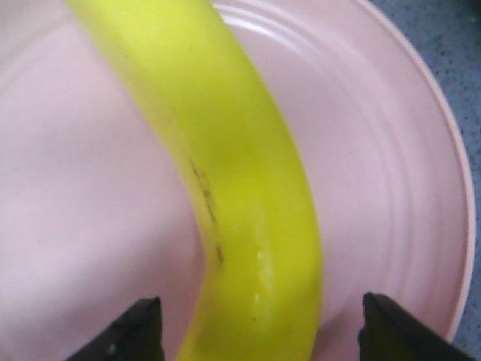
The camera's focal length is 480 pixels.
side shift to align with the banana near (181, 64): left 0.9 inches
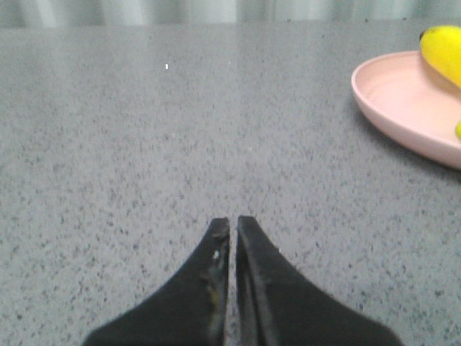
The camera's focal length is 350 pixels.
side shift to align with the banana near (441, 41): right 7.6 inches
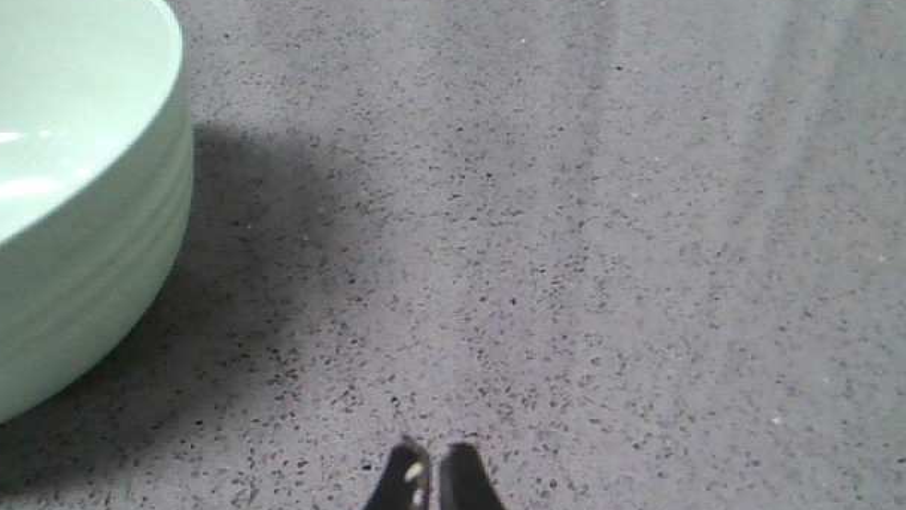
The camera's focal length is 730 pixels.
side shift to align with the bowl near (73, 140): left 5.9 inches
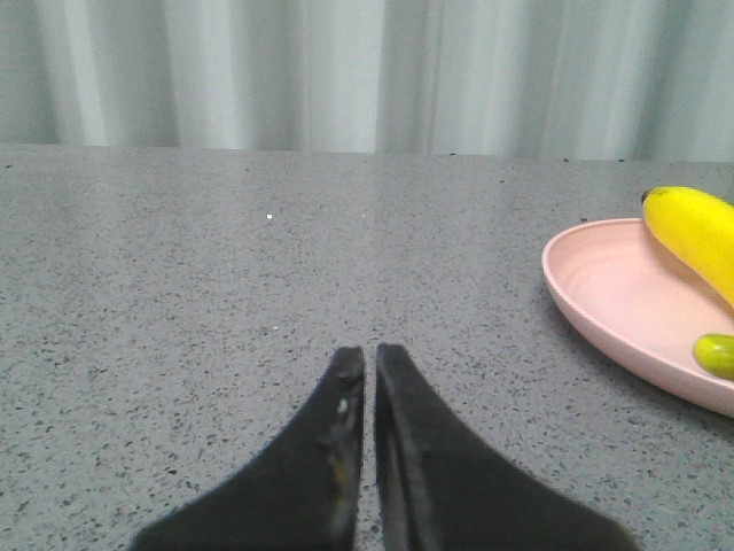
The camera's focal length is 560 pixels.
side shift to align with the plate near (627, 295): right 6.3 inches
